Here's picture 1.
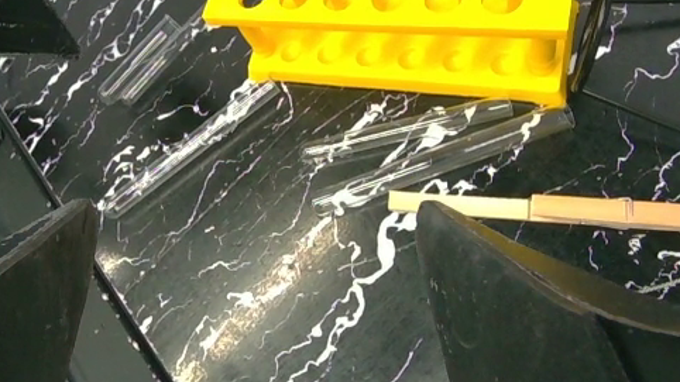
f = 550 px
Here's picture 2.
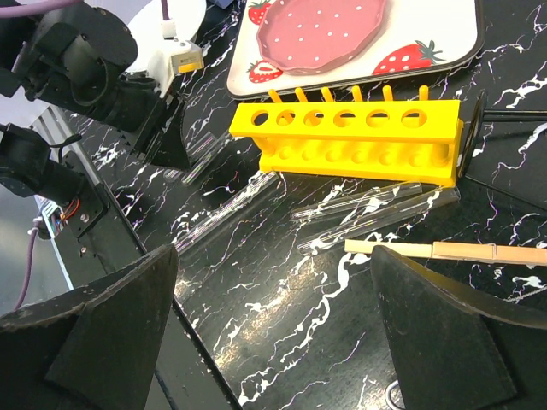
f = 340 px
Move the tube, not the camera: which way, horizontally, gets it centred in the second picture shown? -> left
